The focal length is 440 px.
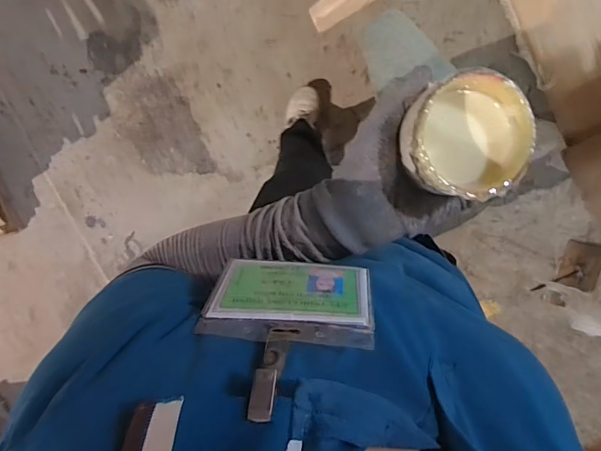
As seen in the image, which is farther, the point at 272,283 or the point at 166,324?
the point at 272,283

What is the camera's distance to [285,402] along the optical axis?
0.668 feet

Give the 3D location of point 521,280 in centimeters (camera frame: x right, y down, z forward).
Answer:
(72.7, 18.1, 139.1)

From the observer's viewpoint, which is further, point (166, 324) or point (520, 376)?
point (520, 376)

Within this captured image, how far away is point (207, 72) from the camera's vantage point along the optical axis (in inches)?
55.81

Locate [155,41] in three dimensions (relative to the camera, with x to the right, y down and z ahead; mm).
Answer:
(-467, -596, 1440)

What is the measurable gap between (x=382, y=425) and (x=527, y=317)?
4.523 feet

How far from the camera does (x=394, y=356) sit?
26.2 cm

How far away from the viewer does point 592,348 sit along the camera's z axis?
1376 mm

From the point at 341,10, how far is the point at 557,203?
1.003 meters

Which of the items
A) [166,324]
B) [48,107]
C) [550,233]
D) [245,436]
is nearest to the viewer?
[245,436]

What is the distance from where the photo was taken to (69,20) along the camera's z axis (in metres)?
1.489

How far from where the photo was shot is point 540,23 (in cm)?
60.3

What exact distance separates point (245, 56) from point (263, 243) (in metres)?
1.194

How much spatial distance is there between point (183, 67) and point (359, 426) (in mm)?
1421

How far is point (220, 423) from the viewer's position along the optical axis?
193mm

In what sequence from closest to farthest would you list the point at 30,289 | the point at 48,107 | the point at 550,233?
the point at 550,233, the point at 48,107, the point at 30,289

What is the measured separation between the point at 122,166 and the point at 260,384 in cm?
143.0

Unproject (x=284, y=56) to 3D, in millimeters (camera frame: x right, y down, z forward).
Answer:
(-49, -529, 1368)

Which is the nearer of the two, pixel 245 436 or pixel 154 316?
pixel 245 436

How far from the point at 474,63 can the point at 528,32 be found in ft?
2.452

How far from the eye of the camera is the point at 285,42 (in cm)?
136.2

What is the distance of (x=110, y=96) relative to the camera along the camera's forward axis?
57.90 inches
